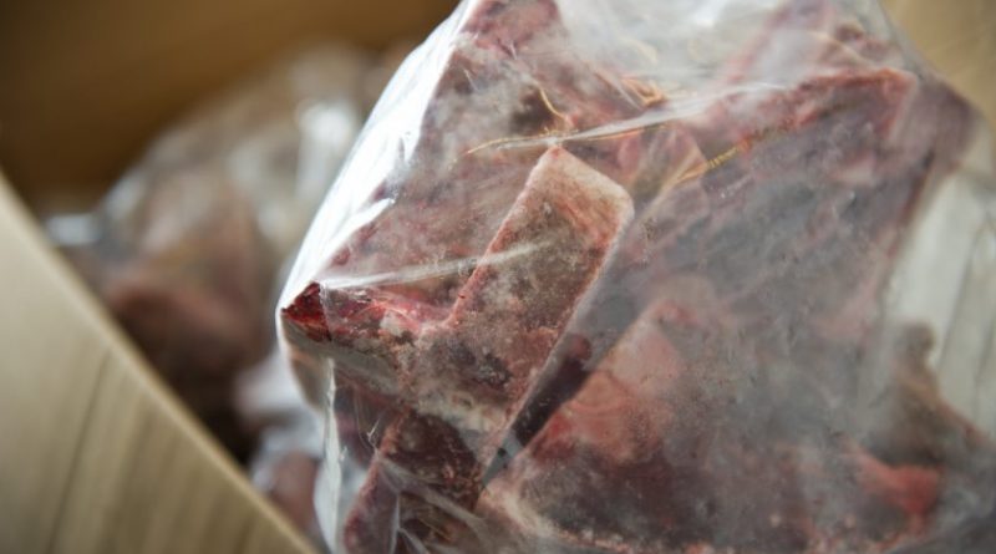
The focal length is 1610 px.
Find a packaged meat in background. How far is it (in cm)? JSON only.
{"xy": [220, 225], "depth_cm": 80.6}
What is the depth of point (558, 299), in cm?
48.1
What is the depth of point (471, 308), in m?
0.479
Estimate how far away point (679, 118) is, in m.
0.500
